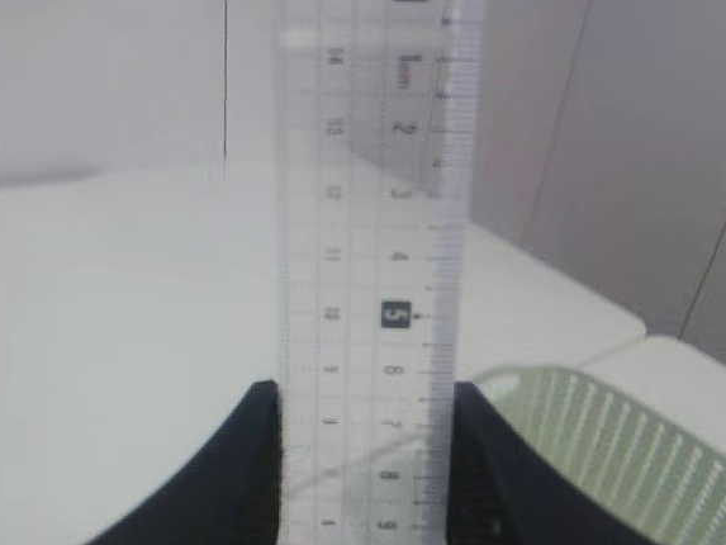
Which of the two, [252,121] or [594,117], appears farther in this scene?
[594,117]

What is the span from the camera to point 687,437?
0.366m

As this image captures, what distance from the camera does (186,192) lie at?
805 mm

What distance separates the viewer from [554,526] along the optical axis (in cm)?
7.4

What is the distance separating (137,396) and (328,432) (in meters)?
0.392

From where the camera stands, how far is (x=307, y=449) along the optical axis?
0.381ft

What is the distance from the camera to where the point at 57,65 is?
0.754 meters

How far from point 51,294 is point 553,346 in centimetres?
46.8

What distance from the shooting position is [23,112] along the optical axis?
0.755 metres

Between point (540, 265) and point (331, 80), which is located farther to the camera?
point (540, 265)

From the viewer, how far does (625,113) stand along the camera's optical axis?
3.738 ft

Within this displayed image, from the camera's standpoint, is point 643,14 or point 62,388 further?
point 643,14

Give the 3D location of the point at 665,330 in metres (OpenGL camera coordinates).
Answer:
(0.553, -0.105, -1.160)

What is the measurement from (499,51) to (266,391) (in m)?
1.104

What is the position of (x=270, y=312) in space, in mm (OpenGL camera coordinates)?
(-87, -38, -586)

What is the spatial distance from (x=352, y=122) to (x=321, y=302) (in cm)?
3.1

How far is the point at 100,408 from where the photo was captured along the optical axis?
451 mm
